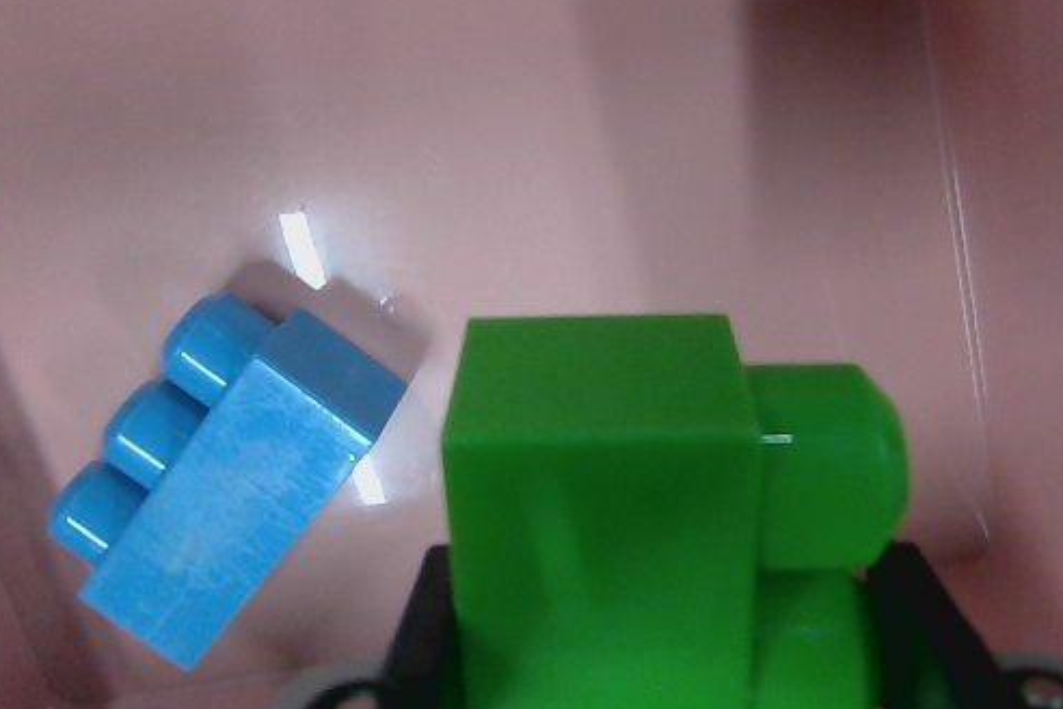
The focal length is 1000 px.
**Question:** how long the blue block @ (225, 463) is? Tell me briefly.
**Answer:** At its longest, the blue block @ (225, 463) measures roughly 9.7 cm.

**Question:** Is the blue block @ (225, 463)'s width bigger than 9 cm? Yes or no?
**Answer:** no

